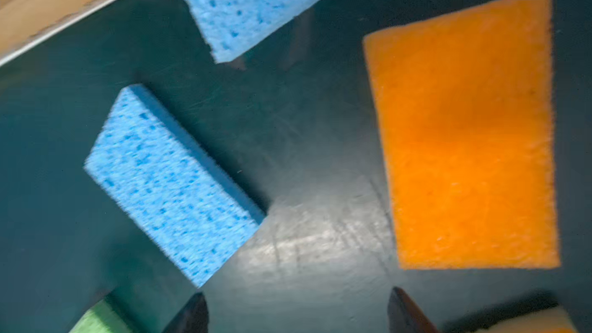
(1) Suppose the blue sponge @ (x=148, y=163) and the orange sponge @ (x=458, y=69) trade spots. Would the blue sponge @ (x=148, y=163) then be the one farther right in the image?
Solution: Yes.
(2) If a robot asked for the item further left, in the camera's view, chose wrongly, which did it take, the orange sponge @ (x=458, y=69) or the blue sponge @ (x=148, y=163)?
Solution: The orange sponge.
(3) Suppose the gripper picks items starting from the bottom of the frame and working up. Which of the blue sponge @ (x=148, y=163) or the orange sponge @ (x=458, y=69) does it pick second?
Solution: The orange sponge.
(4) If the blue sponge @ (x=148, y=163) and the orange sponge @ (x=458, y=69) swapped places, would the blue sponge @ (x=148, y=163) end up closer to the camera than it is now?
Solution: Yes.
